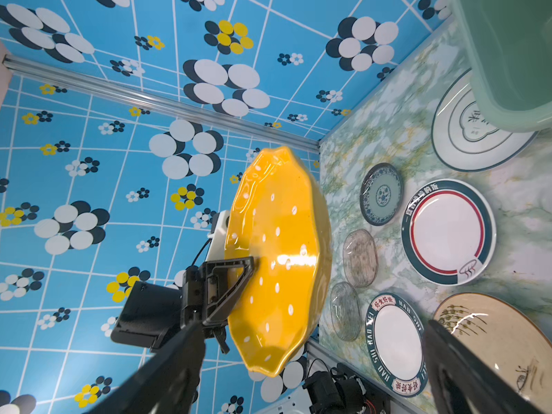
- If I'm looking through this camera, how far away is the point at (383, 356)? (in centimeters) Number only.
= 50.3
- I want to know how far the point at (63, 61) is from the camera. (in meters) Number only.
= 0.750
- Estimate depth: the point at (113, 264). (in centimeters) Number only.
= 74.7
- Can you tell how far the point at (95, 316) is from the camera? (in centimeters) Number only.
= 71.7
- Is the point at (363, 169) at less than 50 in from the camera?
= yes
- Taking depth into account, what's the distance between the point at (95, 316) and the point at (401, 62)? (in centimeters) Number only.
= 104.7
